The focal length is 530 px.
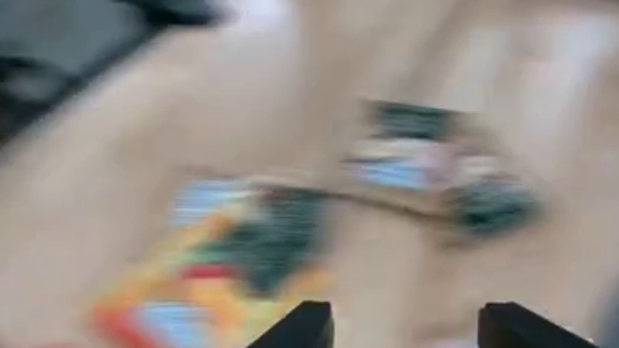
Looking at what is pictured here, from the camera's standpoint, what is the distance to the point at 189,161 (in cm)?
29.3

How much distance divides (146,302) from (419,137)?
0.177m

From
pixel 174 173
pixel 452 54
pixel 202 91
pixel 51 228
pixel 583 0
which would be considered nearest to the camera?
pixel 51 228

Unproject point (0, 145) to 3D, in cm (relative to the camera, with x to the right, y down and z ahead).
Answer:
(-15.7, -1.4, 28.7)

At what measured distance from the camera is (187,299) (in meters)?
0.223

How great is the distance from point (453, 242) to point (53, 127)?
0.749 ft

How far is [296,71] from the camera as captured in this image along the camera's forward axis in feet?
1.189

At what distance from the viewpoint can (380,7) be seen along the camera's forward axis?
43.7 cm

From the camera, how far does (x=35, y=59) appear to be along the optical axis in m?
0.358

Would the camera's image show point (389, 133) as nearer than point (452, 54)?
Yes

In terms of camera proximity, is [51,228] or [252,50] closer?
[51,228]

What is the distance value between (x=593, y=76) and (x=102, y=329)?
0.355 m

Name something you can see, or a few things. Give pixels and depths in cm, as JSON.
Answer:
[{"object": "green sachet", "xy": [426, 163], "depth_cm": 29.3}]

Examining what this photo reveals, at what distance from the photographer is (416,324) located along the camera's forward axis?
0.221 m

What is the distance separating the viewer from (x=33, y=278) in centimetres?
23.5

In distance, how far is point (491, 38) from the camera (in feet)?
1.334

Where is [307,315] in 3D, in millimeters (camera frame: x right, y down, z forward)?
(0, 25, 92)

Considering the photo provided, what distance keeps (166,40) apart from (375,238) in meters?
0.221
